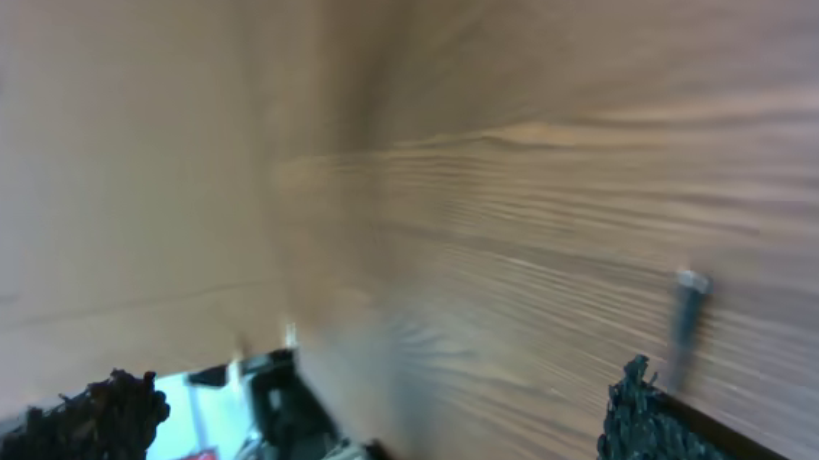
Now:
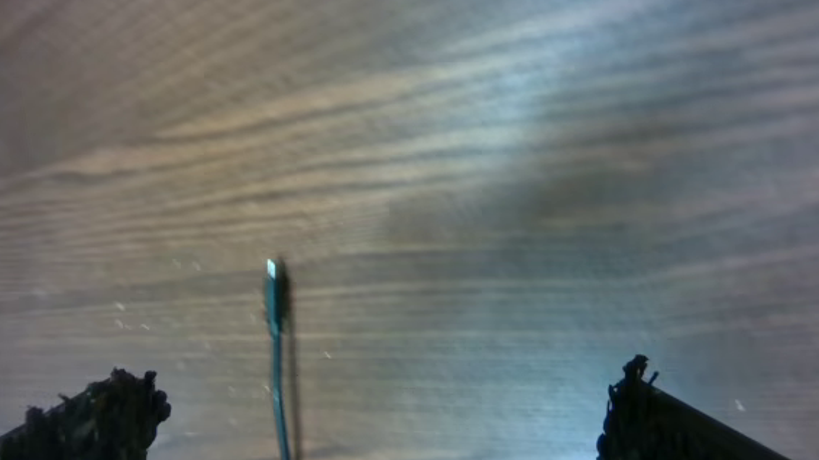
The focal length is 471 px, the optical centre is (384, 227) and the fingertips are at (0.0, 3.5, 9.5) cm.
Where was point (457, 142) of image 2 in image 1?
out of view
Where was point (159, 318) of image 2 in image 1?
[555, 285]
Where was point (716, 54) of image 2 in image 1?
out of view
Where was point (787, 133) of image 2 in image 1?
out of view
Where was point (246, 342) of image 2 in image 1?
[635, 336]
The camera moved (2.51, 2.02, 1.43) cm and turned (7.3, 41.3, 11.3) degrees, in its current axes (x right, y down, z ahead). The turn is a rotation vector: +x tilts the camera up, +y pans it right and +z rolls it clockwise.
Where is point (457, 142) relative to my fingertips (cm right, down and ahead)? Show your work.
Same point in image 1: out of view, so can't triangulate
Estimated depth ≈ 18.0 cm
Right of the camera = (x - centre x) × depth / focal length = (457 - 384) × 18.0 / 471 = 2.8 cm
Down from the camera = (y - centre y) × depth / focal length = (142 - 227) × 18.0 / 471 = -3.2 cm
Offset = (right, down, depth) - fingertips = (2.8, -3.2, 18.0) - (0.0, 3.5, 9.5) = (2.8, -6.7, 8.5) cm
Between the fingers? no
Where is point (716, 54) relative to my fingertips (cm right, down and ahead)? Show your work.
Same point in image 1: out of view, so can't triangulate
Estimated depth ≈ 14.6 cm
Right of the camera ≈ 10.4 cm
Down from the camera ≈ -5.5 cm
Offset = (right, down, depth) - fingertips = (10.4, -5.5, 14.6) - (0.0, 3.5, 9.5) = (10.4, -9.0, 5.1) cm
Between the fingers? no
